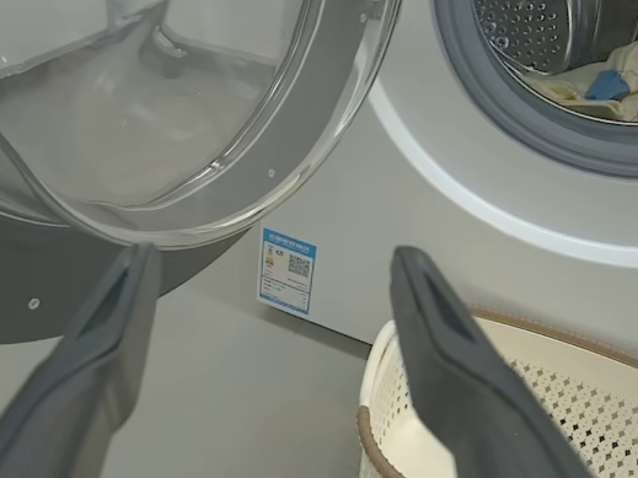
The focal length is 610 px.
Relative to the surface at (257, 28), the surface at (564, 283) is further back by 8.0 inches.
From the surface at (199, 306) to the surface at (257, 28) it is 18.6 inches.
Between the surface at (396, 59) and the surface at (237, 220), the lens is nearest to the surface at (237, 220).
